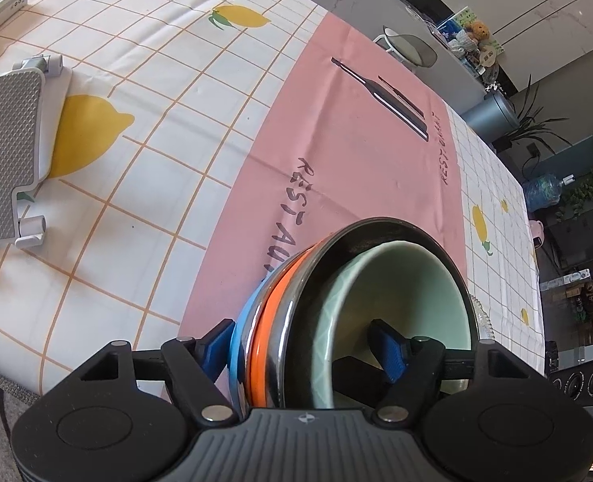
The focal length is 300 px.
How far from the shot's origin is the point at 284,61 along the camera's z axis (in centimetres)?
28.0

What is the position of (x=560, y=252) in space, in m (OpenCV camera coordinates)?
(2.954, 0.080, 2.387)

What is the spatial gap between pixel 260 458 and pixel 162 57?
27.8cm

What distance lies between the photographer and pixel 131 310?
145 mm

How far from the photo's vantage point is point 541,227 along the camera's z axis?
1411 millimetres

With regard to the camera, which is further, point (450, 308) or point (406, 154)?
point (406, 154)

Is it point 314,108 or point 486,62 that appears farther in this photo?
point 486,62

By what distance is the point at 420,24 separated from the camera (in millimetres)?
1182

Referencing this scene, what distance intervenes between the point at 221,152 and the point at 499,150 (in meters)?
2.181

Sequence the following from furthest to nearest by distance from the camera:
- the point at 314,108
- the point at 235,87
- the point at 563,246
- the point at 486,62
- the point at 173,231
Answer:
the point at 563,246 → the point at 486,62 → the point at 314,108 → the point at 235,87 → the point at 173,231

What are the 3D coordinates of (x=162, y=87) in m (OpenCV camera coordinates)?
(-0.106, -0.122, 0.197)

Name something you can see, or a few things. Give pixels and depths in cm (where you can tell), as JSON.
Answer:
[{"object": "grey rack", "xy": [8, 155]}, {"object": "tabletop", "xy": [152, 155], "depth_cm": 17.8}]

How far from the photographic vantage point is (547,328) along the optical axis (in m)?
1.687

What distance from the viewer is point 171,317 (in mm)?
156

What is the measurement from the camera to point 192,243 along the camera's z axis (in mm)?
176

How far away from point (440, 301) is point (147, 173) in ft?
0.627

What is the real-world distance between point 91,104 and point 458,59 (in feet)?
6.065

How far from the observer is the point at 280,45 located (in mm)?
289
